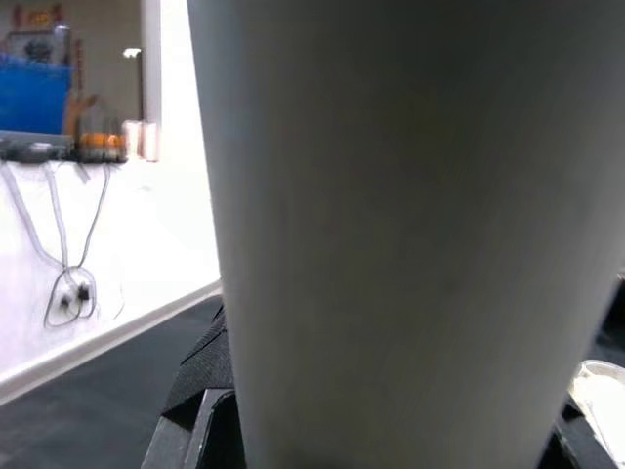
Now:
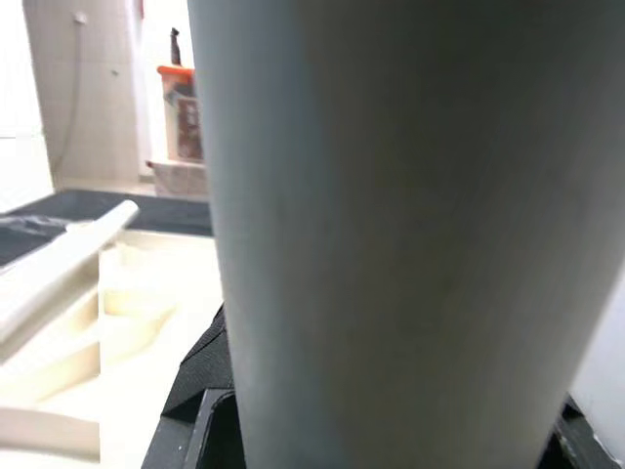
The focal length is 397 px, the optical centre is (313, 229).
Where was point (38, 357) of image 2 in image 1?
out of view
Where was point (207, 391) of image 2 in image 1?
on the gripper
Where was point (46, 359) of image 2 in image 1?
out of view
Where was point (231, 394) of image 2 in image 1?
on the gripper
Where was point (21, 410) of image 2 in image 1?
out of view
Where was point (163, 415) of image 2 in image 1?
on the gripper
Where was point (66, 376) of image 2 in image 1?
out of view
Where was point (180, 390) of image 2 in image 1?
on the gripper
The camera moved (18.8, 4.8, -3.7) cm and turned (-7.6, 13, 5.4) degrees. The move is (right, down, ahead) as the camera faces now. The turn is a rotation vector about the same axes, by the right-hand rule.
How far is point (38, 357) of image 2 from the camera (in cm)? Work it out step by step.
In image 1: out of view, so can't triangulate
Estimated depth ≈ 32.7 cm
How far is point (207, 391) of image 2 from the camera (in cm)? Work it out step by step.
In image 1: it moves with the camera, so can't triangulate
Estimated depth ≈ 6.6 cm
